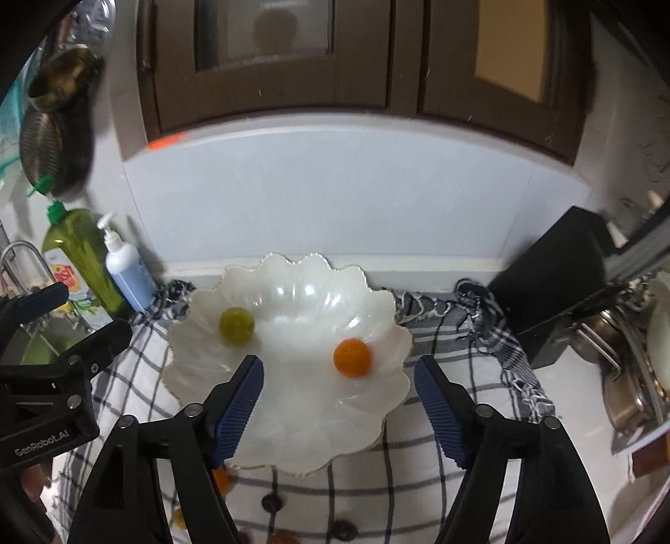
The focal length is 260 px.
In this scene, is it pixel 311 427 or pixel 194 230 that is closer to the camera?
pixel 311 427

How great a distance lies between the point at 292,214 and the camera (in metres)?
0.332

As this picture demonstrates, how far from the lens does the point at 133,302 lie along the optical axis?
0.329m

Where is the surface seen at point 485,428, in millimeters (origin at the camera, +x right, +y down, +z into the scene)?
(45, 43, 61)

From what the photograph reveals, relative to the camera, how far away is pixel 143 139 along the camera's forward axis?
0.262 meters

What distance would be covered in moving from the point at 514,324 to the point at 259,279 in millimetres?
394

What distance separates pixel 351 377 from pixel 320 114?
0.340m

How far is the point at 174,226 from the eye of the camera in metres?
0.325

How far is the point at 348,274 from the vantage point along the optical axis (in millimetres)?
352

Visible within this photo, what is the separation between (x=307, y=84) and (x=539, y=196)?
1.277 feet

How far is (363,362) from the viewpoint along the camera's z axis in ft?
0.949

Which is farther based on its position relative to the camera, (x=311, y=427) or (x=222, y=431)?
(x=311, y=427)

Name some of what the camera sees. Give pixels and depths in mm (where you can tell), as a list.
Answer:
- orange fruit (353,357): 289 mm
- green round fruit (237,325): 307 mm
- white scalloped glass bowl (292,440)

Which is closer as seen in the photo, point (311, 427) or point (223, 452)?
point (223, 452)

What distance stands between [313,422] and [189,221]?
12.46 inches

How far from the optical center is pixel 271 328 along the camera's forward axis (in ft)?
1.153

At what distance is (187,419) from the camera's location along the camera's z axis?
2.51 inches

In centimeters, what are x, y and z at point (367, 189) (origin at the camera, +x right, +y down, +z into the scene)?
(3.6, -12.5, 31.0)
